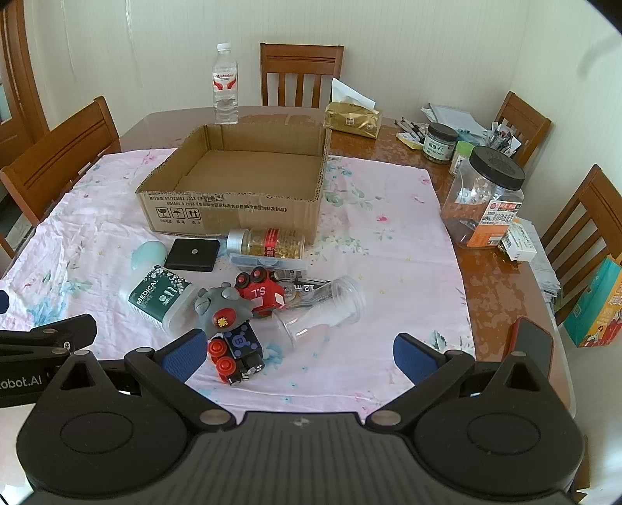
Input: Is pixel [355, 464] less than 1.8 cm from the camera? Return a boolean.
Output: false
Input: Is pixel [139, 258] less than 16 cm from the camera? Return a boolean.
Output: false
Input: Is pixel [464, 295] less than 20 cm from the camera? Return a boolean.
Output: false
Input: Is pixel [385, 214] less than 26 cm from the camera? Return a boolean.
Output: false
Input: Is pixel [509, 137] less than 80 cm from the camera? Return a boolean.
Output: true
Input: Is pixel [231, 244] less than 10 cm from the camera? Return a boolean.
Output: false
